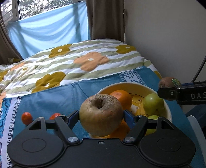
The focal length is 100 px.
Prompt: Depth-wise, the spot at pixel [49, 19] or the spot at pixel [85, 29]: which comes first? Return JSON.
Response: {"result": "spot at pixel [49, 19]"}

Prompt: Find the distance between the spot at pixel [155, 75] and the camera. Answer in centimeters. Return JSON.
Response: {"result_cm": 32.4}

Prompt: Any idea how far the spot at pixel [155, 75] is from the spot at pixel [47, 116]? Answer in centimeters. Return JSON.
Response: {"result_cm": 39.0}

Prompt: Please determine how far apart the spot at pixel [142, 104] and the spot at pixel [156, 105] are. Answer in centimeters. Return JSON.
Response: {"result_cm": 3.7}

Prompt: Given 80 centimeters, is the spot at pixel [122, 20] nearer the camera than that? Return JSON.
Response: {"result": false}

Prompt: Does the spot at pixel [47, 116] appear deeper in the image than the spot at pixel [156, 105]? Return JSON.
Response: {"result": true}

